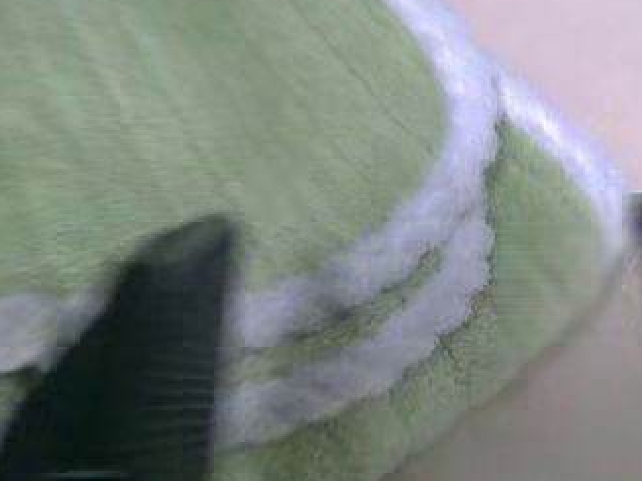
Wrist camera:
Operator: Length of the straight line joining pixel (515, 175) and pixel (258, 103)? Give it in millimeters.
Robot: 59 millimeters
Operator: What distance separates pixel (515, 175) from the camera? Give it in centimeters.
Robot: 16.6 centimeters
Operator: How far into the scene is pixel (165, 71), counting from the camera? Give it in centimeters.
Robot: 18.2 centimeters
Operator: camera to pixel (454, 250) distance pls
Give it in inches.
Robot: 5.9 inches
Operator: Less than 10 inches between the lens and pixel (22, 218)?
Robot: yep
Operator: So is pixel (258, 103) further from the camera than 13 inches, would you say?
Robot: nope
